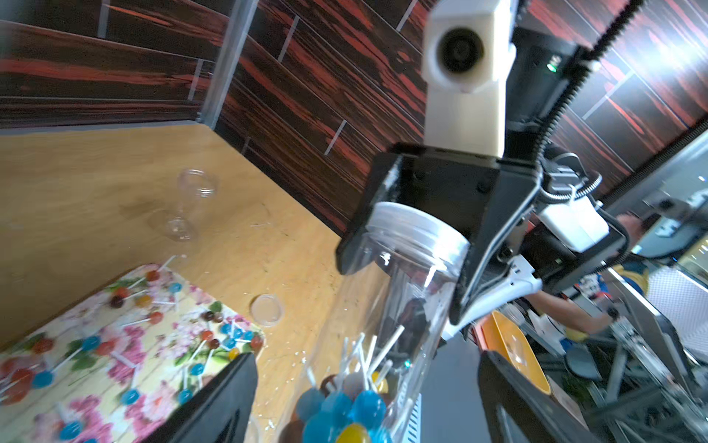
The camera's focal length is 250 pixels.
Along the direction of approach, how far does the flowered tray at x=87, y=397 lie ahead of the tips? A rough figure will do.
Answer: ~9 cm
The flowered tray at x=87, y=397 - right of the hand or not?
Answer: no
